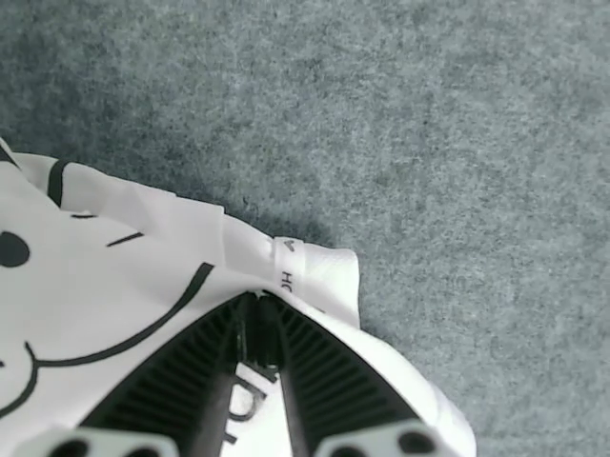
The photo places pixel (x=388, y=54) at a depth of 16.2cm.
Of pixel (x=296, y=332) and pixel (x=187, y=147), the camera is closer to pixel (x=296, y=332).
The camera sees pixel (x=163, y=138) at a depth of 15.7cm.
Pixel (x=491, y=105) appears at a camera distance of 16.6cm.
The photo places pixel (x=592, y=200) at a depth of 17.2cm.
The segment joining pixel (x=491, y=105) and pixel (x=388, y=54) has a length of 4.4cm.
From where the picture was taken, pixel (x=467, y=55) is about 16.5cm away.
